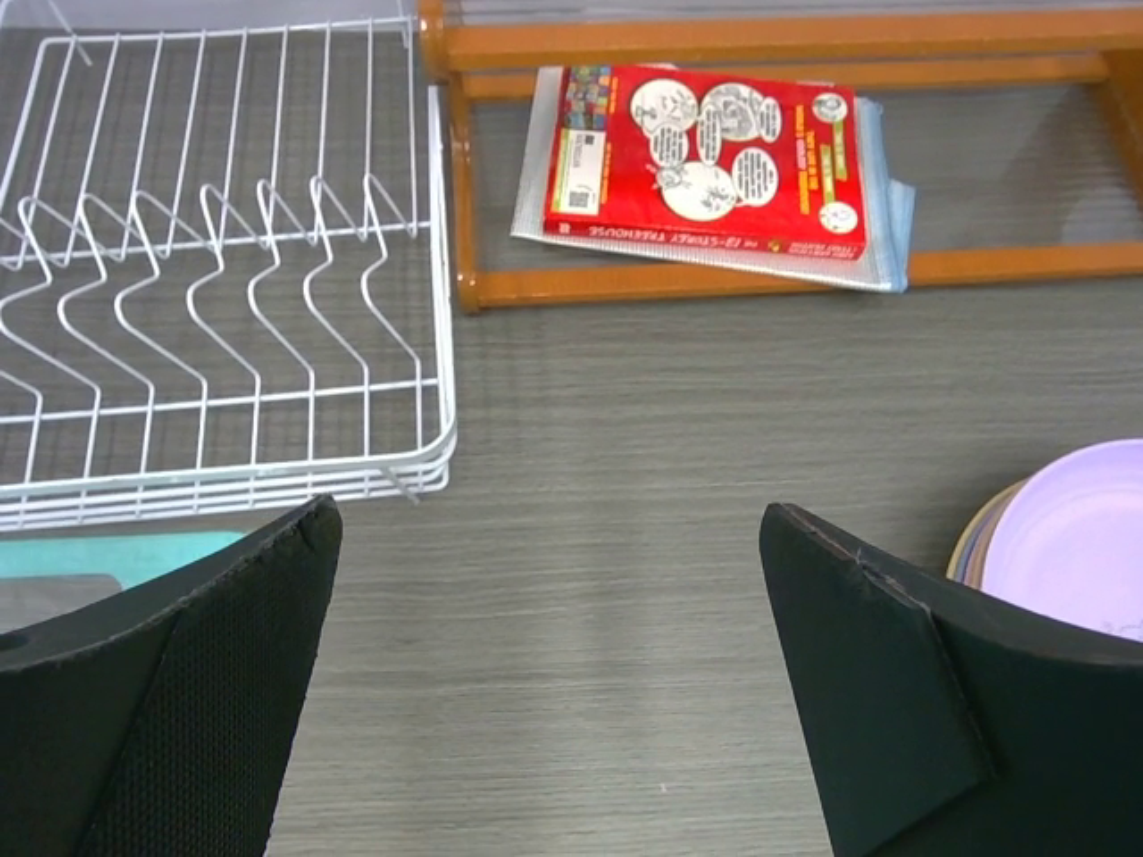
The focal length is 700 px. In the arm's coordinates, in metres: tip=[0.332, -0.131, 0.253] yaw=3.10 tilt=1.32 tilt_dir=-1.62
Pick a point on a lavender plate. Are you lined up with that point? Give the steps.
Lavender plate: pixel (1065, 549)
Spot straight below the gripper: (548, 660)
Gap right in the picture ~ 0.268 m
Gap up in the picture ~ 0.050 m
Picture right, in the arm's axes = (cos(yaw), sin(yaw)) = (cos(3.10), sin(3.10)) = (-0.999, 0.042)
Picture up, in the arm's axes = (-sin(yaw), cos(yaw)) = (-0.042, -0.999)
Move = gap right * picture right + gap up * picture up = 0.268 * (-0.999, 0.042) + 0.050 * (-0.042, -0.999) = (-0.270, -0.039) m
Target = tip + move = (0.332, -0.131) + (-0.270, -0.039) = (0.062, -0.170) m
Length of the move = sqrt((-0.270)**2 + (-0.039)**2) = 0.273 m
Lined up (within 0.02 m)? 0.273 >= 0.02, so no
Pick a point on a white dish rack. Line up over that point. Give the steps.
White dish rack: pixel (227, 320)
Spot straight below the gripper: (548, 660)
Gap right in the picture ~ -0.200 m
Gap up in the picture ~ 0.200 m
Picture right, in the arm's axes = (cos(yaw), sin(yaw)) = (cos(3.10), sin(3.10)) = (-0.999, 0.042)
Picture up, in the arm's axes = (-sin(yaw), cos(yaw)) = (-0.042, -0.999)
Move = gap right * picture right + gap up * picture up = -0.200 * (-0.999, 0.042) + 0.200 * (-0.042, -0.999) = (0.191, -0.208) m
Target = tip + move = (0.332, -0.131) + (0.191, -0.208) = (0.523, -0.339) m
Length of the move = sqrt(0.191**2 + (-0.208)**2) = 0.282 m
Lined up already (within 0.02 m)? 0.282 >= 0.02, so no
